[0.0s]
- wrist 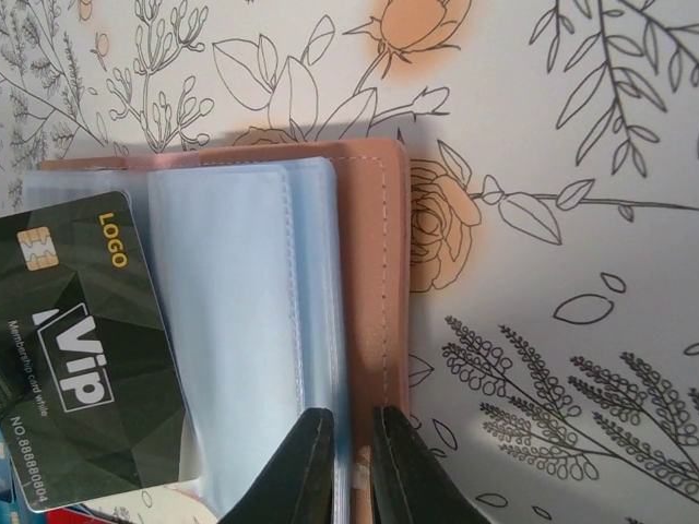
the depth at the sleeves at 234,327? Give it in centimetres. About 11.0 centimeters.
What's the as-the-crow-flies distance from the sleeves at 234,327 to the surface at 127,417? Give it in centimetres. About 4.9 centimeters.
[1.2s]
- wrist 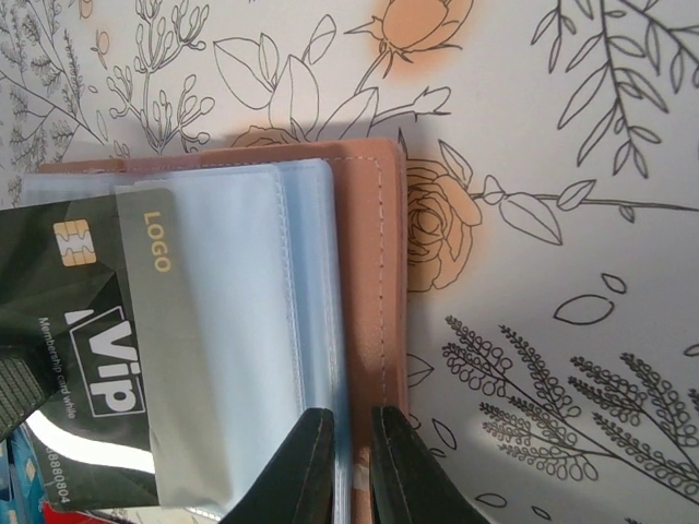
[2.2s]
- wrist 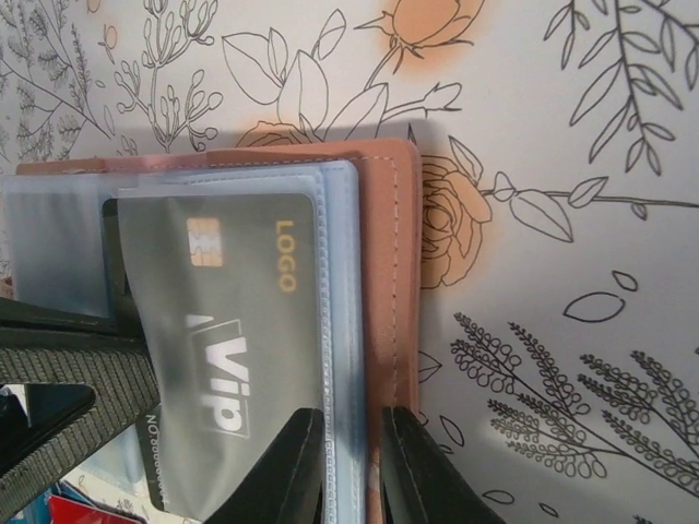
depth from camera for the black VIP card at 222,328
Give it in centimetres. About 10.9 centimeters.
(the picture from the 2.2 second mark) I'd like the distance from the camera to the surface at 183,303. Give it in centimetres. About 11.4 centimeters.
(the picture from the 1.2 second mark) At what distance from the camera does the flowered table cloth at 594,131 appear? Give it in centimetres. About 7.1 centimeters.
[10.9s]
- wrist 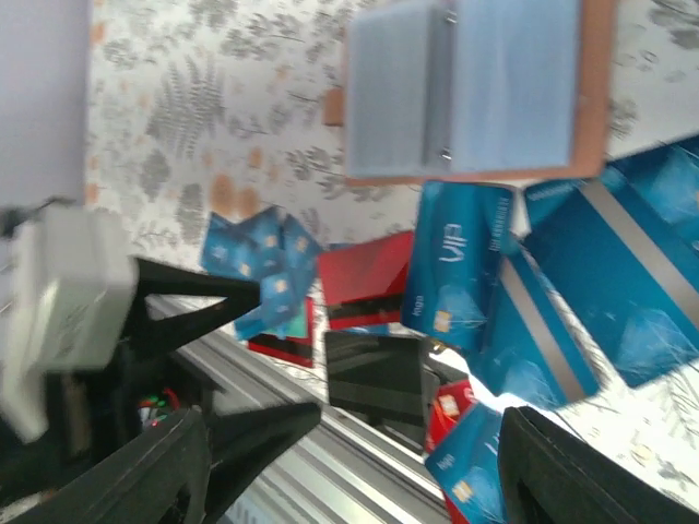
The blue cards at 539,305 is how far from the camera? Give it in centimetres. About 22.9 centimeters.
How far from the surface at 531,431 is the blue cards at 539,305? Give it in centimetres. About 16.2 centimeters.
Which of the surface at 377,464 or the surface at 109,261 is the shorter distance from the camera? The surface at 109,261.
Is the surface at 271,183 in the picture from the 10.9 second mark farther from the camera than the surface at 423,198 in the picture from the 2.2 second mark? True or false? True.
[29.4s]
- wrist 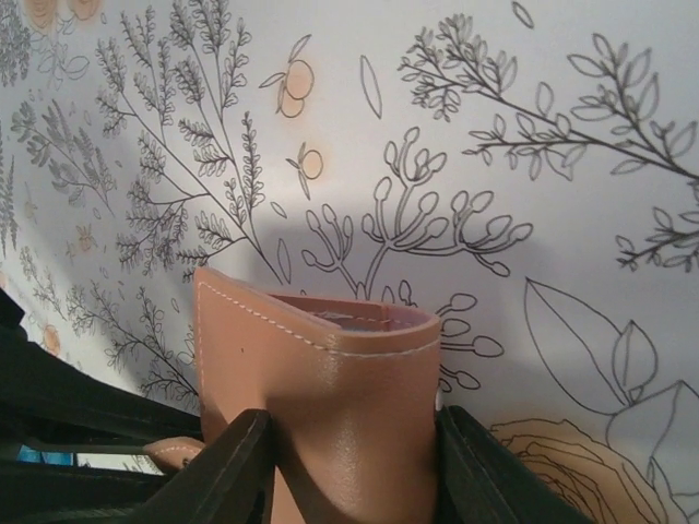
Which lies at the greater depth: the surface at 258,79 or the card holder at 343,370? The surface at 258,79.
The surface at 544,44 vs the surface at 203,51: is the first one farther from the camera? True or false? False.
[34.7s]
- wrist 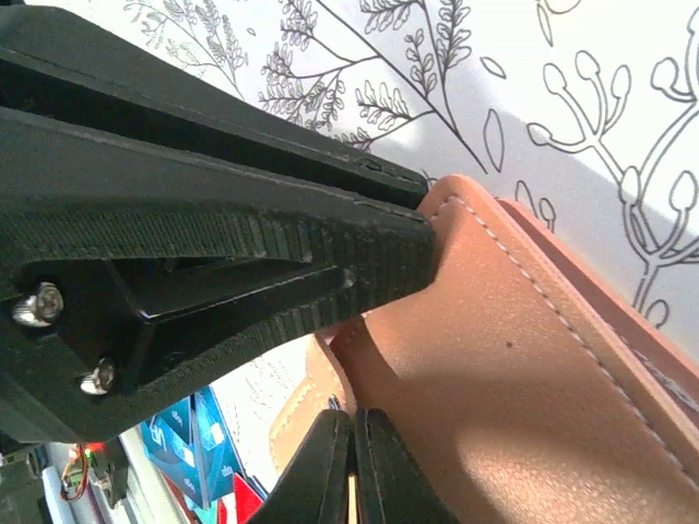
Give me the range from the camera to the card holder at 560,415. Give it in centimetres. About 7.0 centimeters.
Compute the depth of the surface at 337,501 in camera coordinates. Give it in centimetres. About 6.4 centimeters.
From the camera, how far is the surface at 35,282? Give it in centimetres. About 6.6 centimeters.
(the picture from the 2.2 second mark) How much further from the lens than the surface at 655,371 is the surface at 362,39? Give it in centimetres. About 2.4 centimeters.
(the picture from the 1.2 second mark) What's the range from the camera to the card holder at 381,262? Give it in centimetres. About 9.1 centimeters.
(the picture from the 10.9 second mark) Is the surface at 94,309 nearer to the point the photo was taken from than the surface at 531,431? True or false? False.
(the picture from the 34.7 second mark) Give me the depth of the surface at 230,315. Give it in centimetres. About 8.9 centimeters.
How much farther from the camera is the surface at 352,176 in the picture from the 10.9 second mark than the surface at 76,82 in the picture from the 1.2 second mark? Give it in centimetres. 12.8 centimeters.
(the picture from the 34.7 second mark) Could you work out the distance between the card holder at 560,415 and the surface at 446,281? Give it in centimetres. About 2.8 centimeters.
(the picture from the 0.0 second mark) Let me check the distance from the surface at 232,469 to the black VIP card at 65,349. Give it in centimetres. About 5.7 centimeters.
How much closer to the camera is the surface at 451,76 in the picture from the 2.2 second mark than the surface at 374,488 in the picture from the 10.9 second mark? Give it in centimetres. 22.6 centimeters.
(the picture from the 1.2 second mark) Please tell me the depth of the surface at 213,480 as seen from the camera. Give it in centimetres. About 12.3 centimeters.
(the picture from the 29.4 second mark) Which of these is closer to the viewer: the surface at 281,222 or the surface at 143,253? The surface at 281,222.
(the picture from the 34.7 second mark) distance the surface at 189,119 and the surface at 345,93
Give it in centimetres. About 5.1 centimeters.
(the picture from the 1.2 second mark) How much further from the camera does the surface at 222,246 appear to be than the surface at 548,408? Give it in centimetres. About 2.6 centimeters.
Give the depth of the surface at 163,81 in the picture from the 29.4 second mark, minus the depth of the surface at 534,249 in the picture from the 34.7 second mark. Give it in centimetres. 7.3 centimeters.
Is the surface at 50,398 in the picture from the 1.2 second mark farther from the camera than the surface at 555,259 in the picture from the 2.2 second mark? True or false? True.
